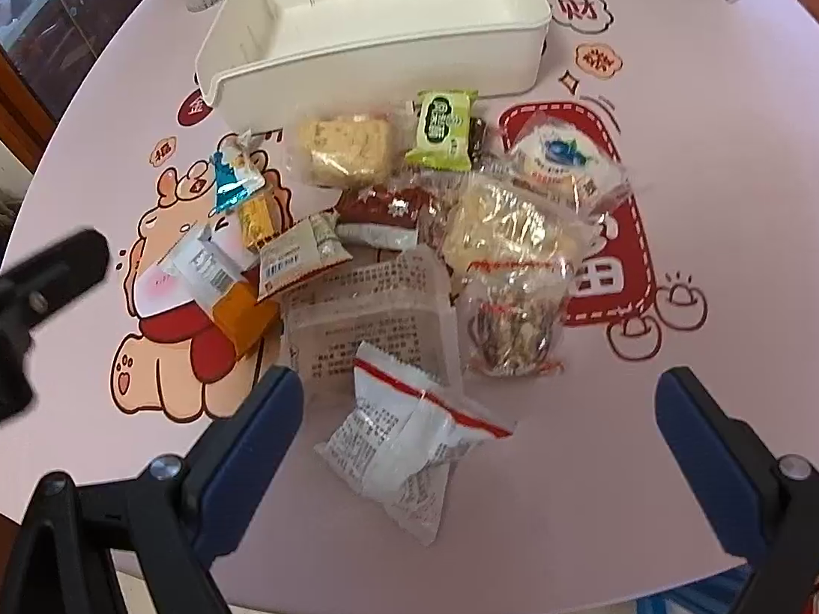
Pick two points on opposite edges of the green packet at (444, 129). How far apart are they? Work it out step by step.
True size ≈ 4.1 cm
Opposite edges: (416, 127), (469, 131)
Apparent size = √((469 - 416)² + (131 - 127)²) = 53 px
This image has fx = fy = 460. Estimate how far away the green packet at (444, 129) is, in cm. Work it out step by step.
Depth = focal length × true size / apparent size = 460 × 4.1 / 53 = 35.6 cm
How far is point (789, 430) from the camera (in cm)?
25.0
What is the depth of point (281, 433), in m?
0.10
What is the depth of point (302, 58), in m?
0.32
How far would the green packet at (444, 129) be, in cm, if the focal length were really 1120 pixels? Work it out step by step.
Depth = focal length × true size / apparent size = 1120 × 4.1 / 53 = 86.6 cm
